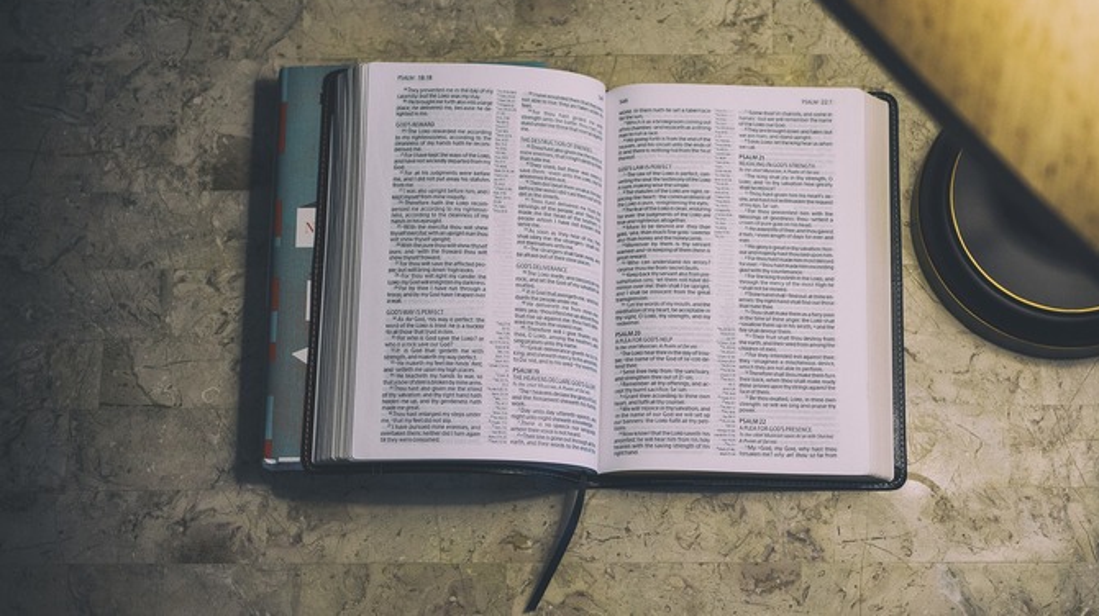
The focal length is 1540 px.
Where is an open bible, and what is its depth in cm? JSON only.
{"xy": [607, 280], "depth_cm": 82.6}
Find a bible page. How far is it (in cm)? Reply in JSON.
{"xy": [481, 264], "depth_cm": 81.1}
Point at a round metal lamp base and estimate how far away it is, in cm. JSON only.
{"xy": [1012, 271], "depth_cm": 80.9}
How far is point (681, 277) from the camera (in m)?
0.826
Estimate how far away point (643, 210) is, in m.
0.831
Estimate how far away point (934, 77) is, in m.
0.436
